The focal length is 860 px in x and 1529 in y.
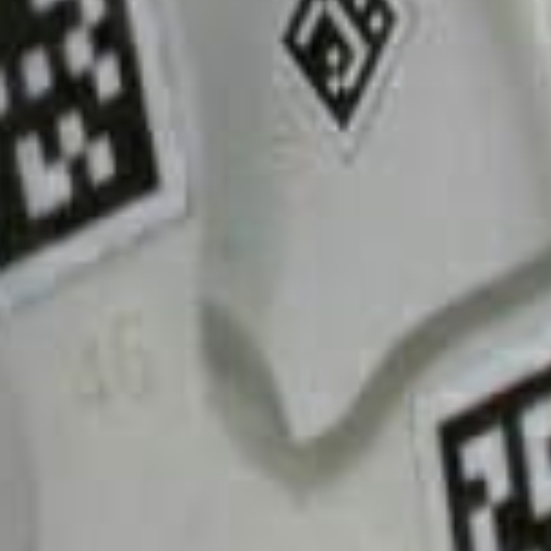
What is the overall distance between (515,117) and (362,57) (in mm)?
39

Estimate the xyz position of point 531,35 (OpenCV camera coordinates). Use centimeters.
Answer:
(6.1, -3.2, 20.8)

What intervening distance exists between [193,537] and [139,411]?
11 mm

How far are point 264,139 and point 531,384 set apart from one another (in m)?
0.112

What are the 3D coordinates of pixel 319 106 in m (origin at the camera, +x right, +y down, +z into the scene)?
(0.011, -0.023, 0.211)

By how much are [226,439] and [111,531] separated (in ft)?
0.050

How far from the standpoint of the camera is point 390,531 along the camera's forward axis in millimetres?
106

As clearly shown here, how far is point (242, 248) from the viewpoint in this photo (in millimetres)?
211

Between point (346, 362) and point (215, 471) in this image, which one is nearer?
point (215, 471)

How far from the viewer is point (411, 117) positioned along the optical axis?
21.3 centimetres

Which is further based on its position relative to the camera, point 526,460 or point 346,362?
point 346,362

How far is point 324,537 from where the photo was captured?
10.5 centimetres

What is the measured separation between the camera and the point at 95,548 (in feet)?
0.335

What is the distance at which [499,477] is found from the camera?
10.7 cm

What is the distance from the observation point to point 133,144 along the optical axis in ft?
0.323

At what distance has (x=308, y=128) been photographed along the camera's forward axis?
211 millimetres

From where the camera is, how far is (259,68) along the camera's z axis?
0.208m

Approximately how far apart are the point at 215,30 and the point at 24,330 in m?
0.114

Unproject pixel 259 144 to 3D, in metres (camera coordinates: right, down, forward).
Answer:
(-0.004, -0.018, 0.210)

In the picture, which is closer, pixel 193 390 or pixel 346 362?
pixel 193 390
